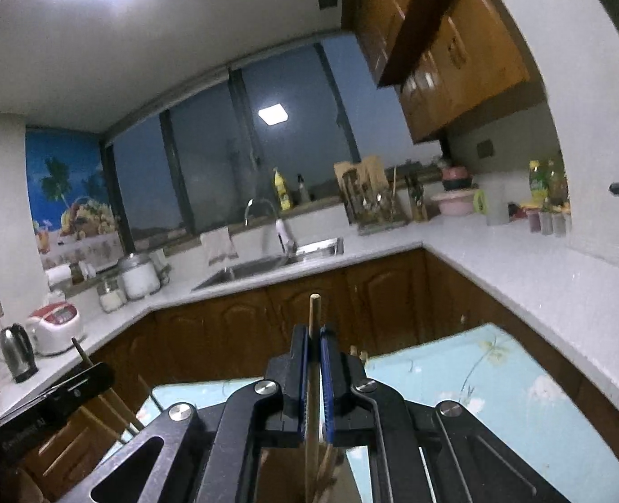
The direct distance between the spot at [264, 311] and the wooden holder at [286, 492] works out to 1.09 m.
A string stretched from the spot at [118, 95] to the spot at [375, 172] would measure 1.93 m.
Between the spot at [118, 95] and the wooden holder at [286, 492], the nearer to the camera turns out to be the wooden holder at [286, 492].
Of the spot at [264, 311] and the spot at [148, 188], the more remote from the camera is the spot at [148, 188].
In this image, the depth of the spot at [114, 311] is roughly 1.42 m.
